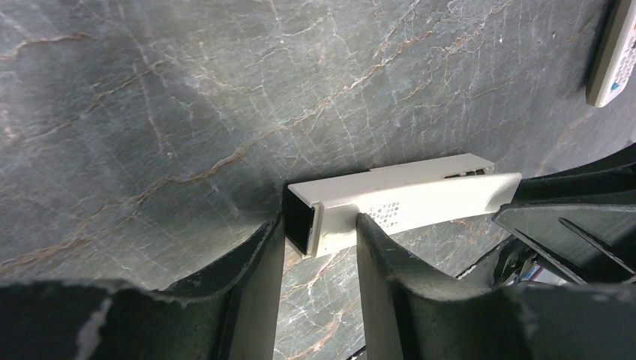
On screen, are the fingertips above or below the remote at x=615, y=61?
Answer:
Below.
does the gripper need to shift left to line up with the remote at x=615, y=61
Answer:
No.
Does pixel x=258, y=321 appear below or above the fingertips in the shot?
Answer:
Below.
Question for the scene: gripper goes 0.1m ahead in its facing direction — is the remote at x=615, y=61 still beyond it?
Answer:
Yes.
